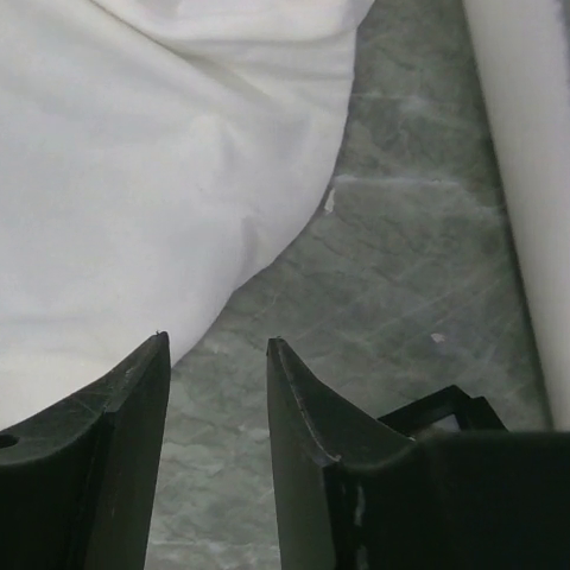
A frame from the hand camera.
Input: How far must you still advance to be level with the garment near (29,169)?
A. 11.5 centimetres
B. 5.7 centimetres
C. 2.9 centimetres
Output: B. 5.7 centimetres
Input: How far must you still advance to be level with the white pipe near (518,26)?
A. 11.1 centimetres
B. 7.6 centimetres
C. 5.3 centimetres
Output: B. 7.6 centimetres
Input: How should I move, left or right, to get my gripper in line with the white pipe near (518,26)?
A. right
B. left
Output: A. right
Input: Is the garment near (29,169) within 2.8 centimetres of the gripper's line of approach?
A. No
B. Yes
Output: A. No
